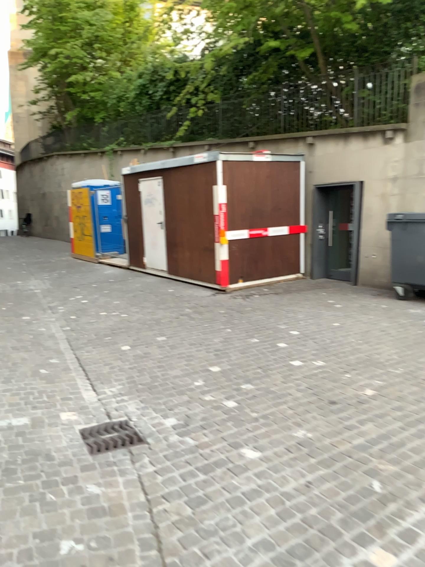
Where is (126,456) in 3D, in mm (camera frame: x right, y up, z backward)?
(-554, -1108, -2990)

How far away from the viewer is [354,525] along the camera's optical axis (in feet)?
7.38

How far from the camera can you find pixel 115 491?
2.58 meters

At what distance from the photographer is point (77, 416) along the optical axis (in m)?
3.61

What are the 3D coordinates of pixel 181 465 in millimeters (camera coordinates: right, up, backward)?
(-194, -1113, -2859)

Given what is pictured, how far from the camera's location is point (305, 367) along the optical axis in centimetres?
448

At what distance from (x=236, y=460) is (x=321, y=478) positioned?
1.70ft

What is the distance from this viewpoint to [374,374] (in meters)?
4.22

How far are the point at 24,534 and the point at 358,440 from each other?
202cm

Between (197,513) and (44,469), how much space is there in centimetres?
102

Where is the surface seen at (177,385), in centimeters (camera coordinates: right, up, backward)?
(-32, -92, -420)

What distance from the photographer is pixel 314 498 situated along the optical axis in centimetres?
247

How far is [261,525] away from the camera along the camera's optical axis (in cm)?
229

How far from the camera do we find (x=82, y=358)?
4914 millimetres

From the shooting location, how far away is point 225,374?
4402mm

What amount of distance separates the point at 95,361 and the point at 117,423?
1.46 metres
